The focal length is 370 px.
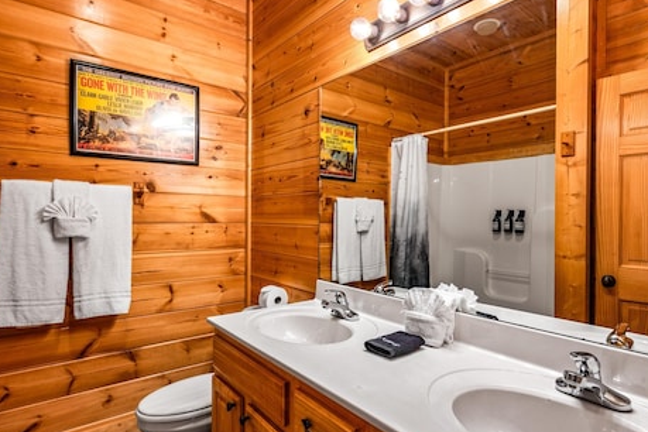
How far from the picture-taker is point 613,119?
91cm

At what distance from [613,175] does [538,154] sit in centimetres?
21

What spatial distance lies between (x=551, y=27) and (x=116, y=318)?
230cm

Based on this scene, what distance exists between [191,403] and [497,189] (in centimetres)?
155

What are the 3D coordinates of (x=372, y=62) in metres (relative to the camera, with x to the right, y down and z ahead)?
(0.22, -0.66, 1.64)

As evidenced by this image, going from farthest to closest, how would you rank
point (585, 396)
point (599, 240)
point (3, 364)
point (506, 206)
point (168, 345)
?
point (168, 345)
point (3, 364)
point (506, 206)
point (599, 240)
point (585, 396)

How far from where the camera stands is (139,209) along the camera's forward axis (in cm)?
211

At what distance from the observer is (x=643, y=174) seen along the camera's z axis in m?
0.85

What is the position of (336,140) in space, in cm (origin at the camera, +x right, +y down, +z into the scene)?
(7, -36, 179)

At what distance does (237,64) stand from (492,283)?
2057mm

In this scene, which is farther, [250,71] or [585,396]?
[250,71]

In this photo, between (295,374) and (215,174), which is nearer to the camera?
(295,374)

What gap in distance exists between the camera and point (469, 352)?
107 cm

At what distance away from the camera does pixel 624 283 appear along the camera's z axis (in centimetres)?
88

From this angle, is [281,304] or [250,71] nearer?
[281,304]

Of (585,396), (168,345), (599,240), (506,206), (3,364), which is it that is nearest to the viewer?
(585,396)

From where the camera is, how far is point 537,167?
1.07 m

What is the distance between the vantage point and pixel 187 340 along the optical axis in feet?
7.36

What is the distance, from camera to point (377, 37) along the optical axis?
1591mm

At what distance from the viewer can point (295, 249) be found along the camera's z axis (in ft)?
6.60

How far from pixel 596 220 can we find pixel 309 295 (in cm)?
132

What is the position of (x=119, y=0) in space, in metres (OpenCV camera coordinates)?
(-1.07, -1.13, 2.11)

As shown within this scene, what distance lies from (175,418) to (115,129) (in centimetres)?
146
